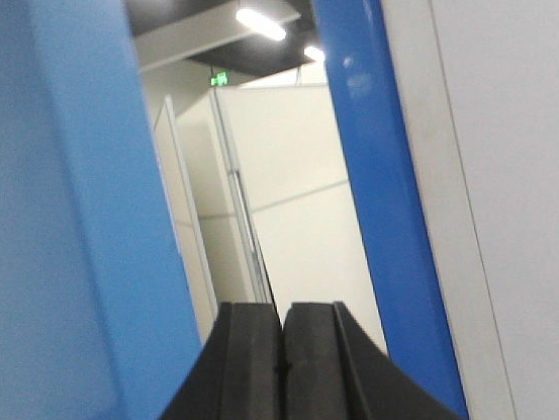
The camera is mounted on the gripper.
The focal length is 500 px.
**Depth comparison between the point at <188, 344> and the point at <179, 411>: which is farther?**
point at <188, 344>

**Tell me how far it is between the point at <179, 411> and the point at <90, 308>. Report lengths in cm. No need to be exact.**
16

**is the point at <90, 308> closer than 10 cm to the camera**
no

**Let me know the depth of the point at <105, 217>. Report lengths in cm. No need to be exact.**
19

